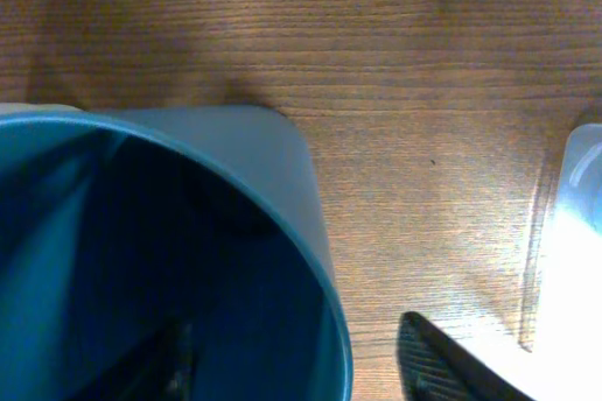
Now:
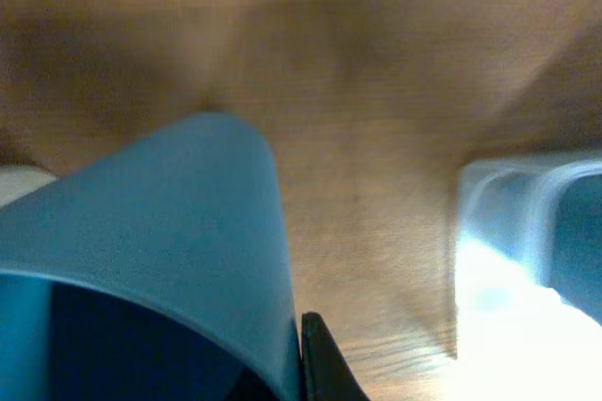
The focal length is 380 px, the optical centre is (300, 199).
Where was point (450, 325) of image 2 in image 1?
[526, 315]
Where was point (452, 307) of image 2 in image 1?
[532, 294]
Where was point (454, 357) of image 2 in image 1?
[527, 350]
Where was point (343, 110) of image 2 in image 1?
[431, 48]
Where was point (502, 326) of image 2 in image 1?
[590, 322]
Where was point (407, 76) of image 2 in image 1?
[519, 7]
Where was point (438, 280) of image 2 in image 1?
[520, 262]
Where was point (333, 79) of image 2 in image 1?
[422, 8]
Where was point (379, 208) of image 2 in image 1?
[461, 172]
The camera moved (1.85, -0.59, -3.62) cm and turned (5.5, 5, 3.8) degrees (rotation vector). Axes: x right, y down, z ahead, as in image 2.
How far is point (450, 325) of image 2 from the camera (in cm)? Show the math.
Same point in image 1: (526, 315)
Lens distortion: small
With the camera's turn undone = (526, 315) rotated by (-5.5, -5, -3.8) degrees = (498, 335)
Disparity in x = 498 − 450 = 48 px
Pixels from centre = 498 − 300 = 198 px
Depth = (focal length × move right − pixels from centre × move ahead) / disparity = (380 × 1.85 − 198 × (-3.62)) / 48 = (703 − (-716.76)) / 48 = 1419.76 / 48 = 29.6 cm
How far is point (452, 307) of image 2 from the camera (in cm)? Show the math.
Same point in image 1: (532, 294)
Lens distortion: small
With the camera's turn undone = (532, 294) rotated by (-5.5, -5, -3.8) degrees = (501, 314)
Disparity in x = 501 − 452 = 49 px
Pixels from centre = 501 − 300 = 201 px
Depth = (focal length × move right − pixels from centre × move ahead) / disparity = (380 × 1.85 − 201 × (-3.62)) / 49 = (703 − (-727.62)) / 49 = 1430.62 / 49 = 29.2 cm
